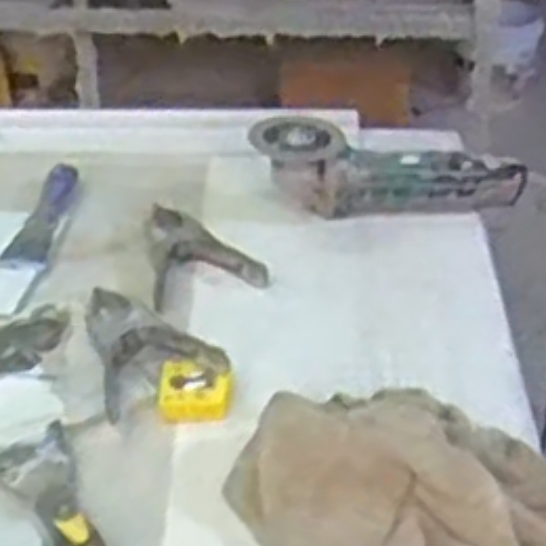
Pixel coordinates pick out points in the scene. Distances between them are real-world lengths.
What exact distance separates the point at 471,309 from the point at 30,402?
0.42 meters

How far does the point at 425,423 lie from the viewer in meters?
0.93

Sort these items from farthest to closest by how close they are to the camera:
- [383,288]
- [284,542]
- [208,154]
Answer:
[208,154], [383,288], [284,542]

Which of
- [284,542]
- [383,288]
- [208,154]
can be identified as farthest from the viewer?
[208,154]

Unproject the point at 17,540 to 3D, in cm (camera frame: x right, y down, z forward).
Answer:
(-18.2, 19.1, 89.5)

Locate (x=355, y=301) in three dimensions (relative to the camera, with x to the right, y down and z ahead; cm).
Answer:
(8.0, 2.8, 121.7)

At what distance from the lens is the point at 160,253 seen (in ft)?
4.13

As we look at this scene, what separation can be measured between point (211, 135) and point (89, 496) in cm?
52.6

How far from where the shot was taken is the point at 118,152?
4.670 ft

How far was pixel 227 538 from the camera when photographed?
3.009ft

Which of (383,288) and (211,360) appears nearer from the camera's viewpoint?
(211,360)

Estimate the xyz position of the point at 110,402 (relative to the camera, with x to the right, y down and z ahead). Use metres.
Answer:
(-0.135, 0.108, 1.045)

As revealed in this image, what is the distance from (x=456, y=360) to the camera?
45.94 inches

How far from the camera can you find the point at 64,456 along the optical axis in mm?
990

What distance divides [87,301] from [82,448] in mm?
182

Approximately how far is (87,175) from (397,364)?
45.9 cm

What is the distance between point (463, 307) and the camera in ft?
3.92

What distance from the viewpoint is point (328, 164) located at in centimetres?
128.3

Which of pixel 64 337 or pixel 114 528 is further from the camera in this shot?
pixel 64 337

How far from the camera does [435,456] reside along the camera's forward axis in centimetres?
89.8

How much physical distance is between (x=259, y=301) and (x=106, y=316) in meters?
0.16

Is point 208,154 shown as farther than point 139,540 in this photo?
Yes

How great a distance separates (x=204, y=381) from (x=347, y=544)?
0.768 ft
